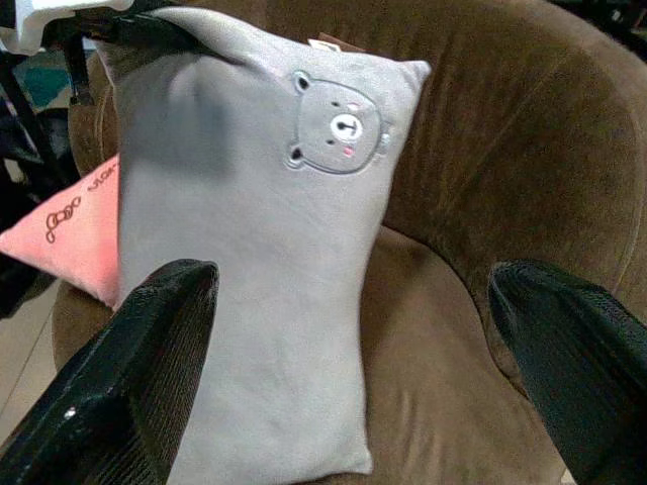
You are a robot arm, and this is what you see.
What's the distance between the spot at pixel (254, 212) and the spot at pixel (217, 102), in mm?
89
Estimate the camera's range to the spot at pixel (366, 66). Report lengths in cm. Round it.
34
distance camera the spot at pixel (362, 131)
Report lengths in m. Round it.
0.34
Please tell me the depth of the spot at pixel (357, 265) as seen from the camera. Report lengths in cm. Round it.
37
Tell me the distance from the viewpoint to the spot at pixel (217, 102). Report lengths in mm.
311
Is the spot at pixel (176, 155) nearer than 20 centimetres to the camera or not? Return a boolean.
false
